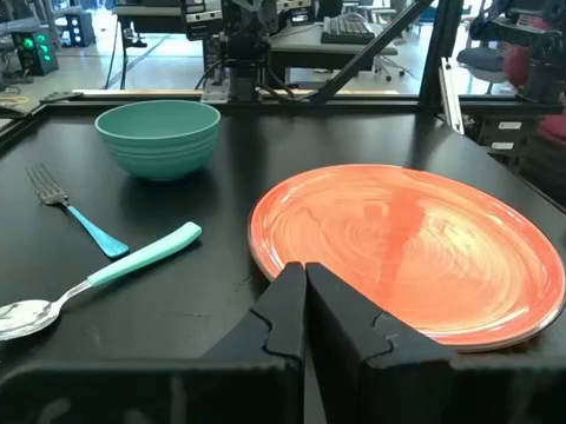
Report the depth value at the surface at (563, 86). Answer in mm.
742 mm

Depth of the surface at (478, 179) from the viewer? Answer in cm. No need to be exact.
50 cm

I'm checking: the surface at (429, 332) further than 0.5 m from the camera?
no

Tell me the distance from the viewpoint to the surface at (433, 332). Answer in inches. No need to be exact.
10 in

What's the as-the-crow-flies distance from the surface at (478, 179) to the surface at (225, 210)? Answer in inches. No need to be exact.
13 in

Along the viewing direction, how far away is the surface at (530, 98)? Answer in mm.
769 mm

